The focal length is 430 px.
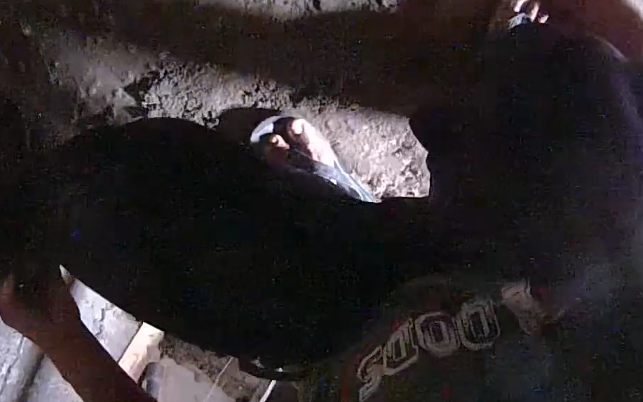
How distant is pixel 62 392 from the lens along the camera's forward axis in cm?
65.9

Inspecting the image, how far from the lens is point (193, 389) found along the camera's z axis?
1.081 m

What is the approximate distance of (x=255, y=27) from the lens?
53.7 cm

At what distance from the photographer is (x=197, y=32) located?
53.8 cm

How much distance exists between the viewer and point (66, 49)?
0.543 meters

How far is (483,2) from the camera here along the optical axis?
496 millimetres

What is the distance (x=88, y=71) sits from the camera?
572 millimetres
